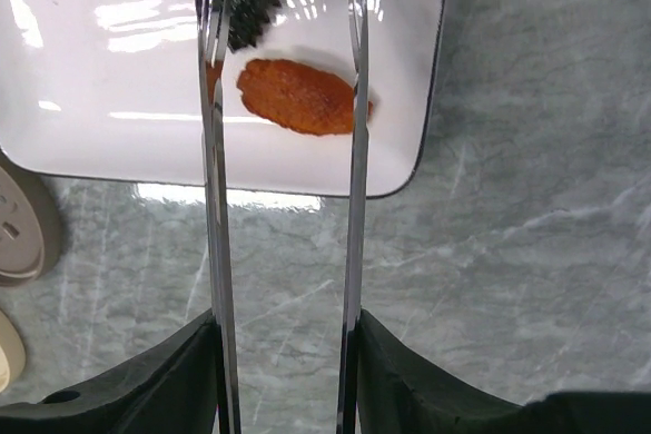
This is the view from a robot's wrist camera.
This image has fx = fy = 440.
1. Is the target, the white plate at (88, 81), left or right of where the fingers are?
For the white plate at (88, 81), it's left.
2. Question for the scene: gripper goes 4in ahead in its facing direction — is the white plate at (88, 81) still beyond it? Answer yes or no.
yes
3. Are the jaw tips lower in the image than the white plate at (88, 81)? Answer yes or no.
Yes.
